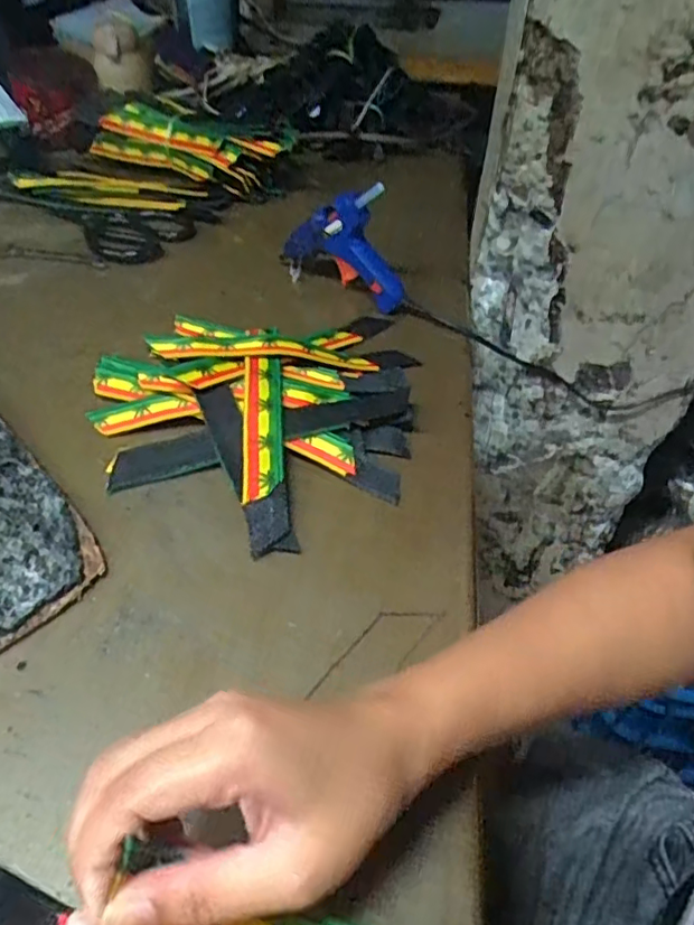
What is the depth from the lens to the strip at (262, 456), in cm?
43.8
